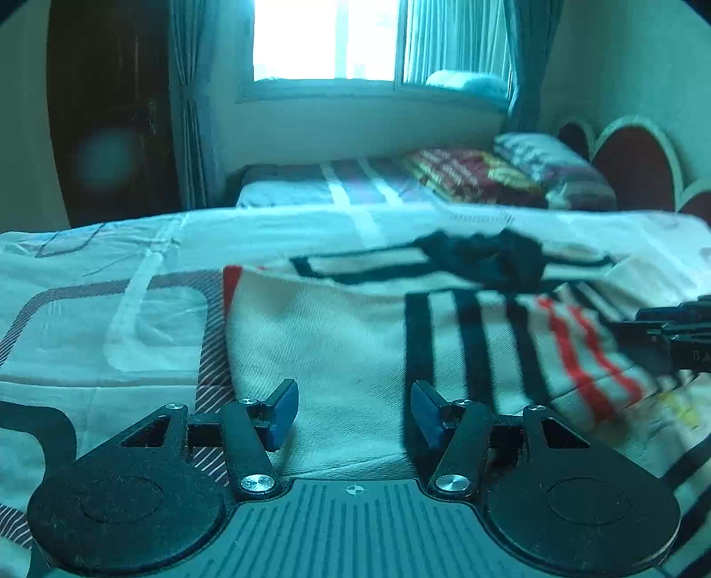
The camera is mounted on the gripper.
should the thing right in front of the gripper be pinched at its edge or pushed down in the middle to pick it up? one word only pinched
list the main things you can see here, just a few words striped garment, bedding, pillows, curtains, window, door, grippers
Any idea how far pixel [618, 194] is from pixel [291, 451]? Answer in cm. 203.9 cm
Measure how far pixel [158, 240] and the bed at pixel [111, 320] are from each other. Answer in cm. 12.8 cm
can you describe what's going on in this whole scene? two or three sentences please it's a bedroom with a bluish tint, and a gripper is facing a folded or bunched up striped garment lying on patterned bedding. part of another black device pokes in from the right. behind that there are pillows, a bright window with curtains and a dark door.
